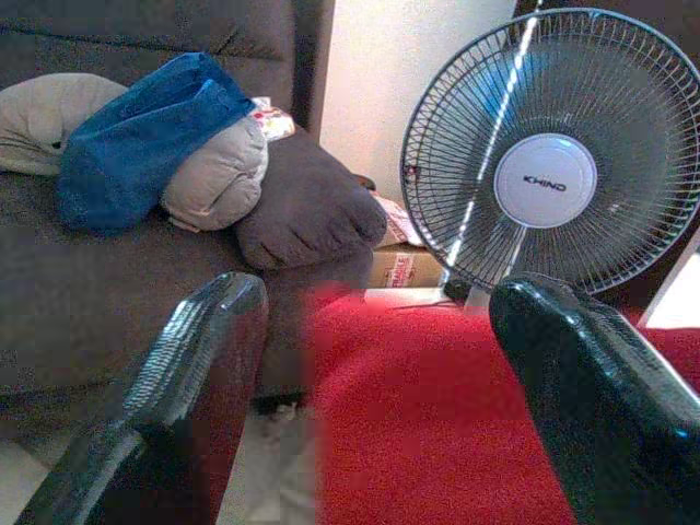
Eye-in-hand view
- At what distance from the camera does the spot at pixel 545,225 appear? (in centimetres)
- approx. 47.9 centimetres
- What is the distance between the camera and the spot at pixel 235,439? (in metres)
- approx. 0.082 metres
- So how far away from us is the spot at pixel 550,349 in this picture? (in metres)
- approx. 0.078 metres
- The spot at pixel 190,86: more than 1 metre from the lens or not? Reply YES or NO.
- NO
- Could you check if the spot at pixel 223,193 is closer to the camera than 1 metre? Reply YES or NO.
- YES
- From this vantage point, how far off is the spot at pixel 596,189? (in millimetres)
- approx. 496 millimetres
